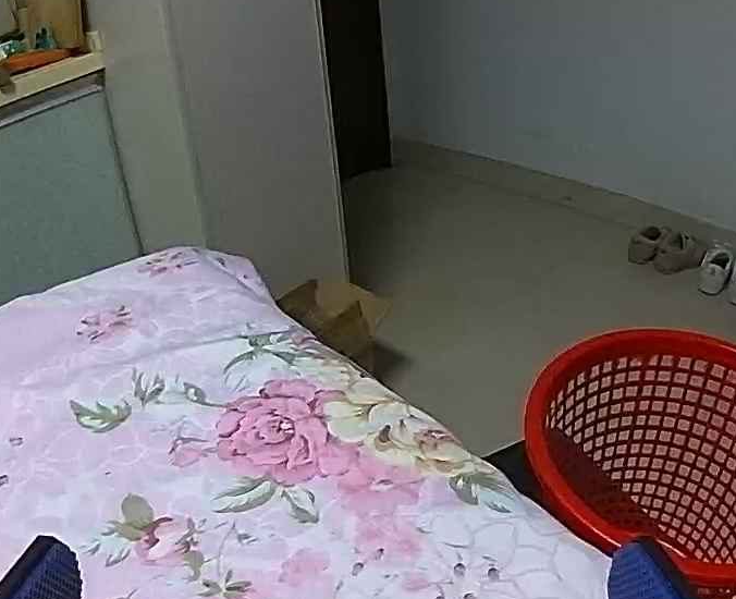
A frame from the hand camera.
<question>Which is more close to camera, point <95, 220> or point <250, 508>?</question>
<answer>point <250, 508></answer>
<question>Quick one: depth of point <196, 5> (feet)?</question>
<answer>3.2</answer>
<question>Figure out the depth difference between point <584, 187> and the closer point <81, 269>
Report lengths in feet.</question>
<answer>3.0</answer>
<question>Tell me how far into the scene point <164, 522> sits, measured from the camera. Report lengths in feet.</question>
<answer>1.0</answer>
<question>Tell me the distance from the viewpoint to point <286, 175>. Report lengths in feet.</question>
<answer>4.0</answer>
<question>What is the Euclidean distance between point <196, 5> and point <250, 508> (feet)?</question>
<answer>3.0</answer>
